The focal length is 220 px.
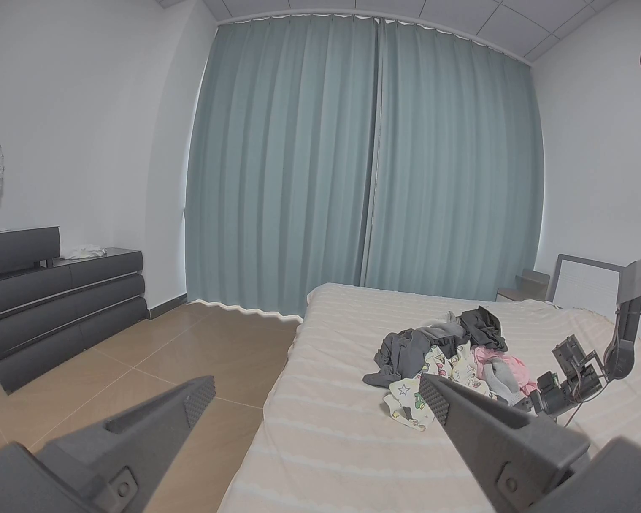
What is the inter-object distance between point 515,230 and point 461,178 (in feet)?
2.465

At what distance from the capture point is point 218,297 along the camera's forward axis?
1.885m

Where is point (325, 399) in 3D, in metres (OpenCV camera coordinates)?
(0.012, 0.325, 0.440)

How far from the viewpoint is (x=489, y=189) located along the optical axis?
155.6 cm

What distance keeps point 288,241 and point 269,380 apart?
3.501ft

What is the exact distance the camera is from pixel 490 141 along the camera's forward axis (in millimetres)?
1500

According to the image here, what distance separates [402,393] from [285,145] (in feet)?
5.875

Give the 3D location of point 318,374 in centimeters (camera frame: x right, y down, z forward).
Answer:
(-0.5, 31.2, 53.1)

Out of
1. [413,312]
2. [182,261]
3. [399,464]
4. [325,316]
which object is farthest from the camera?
[182,261]

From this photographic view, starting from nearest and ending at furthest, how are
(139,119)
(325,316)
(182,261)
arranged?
(325,316) < (139,119) < (182,261)

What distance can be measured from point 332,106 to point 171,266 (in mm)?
1913

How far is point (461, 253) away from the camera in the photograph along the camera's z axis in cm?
164.5

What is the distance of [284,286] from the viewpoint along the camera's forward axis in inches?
71.43

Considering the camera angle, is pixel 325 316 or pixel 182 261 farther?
pixel 182 261

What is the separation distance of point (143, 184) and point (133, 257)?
0.545 meters

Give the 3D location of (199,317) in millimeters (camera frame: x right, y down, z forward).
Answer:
(-1013, 503, 1639)

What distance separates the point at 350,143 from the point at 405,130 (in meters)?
0.463

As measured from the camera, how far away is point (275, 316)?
1869 mm

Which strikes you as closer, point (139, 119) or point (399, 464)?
point (399, 464)

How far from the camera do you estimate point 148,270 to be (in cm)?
142.6

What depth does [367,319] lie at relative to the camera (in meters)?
0.931

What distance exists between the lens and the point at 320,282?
5.820ft

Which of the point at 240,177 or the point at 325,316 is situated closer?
the point at 325,316
